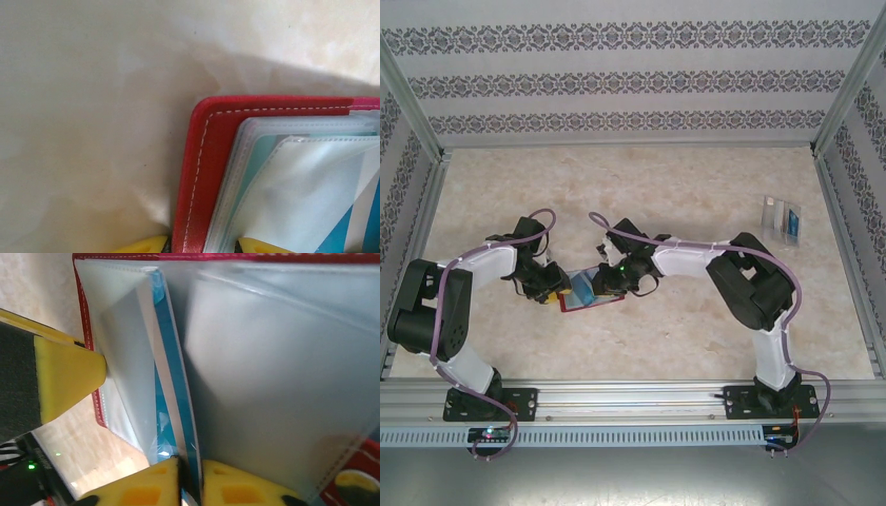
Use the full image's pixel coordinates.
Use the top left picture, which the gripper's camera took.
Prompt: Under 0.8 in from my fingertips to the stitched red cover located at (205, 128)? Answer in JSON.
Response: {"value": false}

